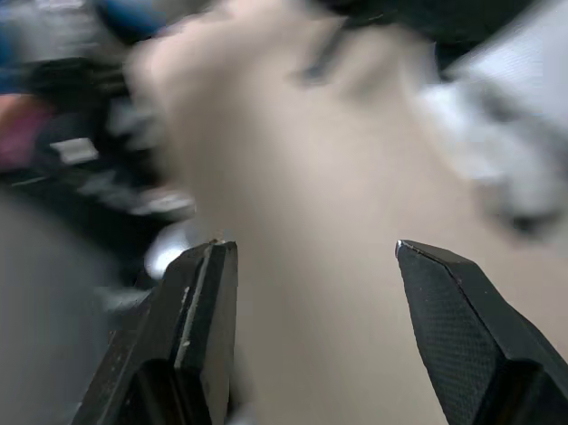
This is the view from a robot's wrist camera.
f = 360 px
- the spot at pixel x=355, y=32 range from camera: 210 mm
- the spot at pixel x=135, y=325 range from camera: 63 mm
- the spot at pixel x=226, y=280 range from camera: 77 mm
